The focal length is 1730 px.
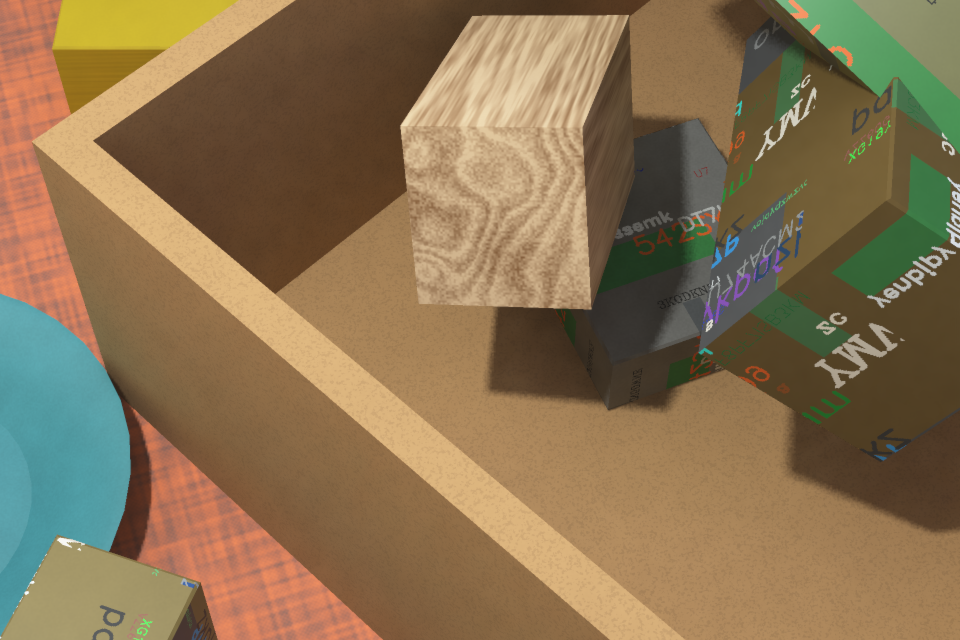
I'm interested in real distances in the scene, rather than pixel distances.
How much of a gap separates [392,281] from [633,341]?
0.090 meters

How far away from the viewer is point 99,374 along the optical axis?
0.531 meters

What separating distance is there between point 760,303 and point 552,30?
128 millimetres

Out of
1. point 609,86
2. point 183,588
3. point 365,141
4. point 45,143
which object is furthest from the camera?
point 365,141

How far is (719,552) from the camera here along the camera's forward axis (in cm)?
51.4

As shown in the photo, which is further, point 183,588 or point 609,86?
point 609,86

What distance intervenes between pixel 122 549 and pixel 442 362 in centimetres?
11.5

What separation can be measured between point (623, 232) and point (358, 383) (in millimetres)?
164

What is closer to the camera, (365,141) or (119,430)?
(119,430)

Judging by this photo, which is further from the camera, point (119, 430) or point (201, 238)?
point (119, 430)

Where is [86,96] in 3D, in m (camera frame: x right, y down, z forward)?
(-0.137, -0.078, 0.602)

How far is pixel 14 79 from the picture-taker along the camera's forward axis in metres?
0.628

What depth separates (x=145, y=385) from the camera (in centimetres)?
52.0

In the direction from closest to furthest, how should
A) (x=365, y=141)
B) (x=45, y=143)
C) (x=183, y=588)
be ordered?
(x=183, y=588) < (x=45, y=143) < (x=365, y=141)

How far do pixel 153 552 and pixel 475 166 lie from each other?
0.156 m

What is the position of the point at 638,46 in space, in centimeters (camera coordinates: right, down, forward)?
(5.8, -10.0, 63.2)

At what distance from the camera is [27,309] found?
545mm

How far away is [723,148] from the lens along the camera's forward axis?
0.604 metres

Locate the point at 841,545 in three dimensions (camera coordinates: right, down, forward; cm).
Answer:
(10.8, 6.7, 51.6)

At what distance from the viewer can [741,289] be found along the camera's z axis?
1.489ft

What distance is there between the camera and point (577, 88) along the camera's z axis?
0.479 metres

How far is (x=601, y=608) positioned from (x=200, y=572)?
0.579ft

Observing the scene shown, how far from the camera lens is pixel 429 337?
55.9cm
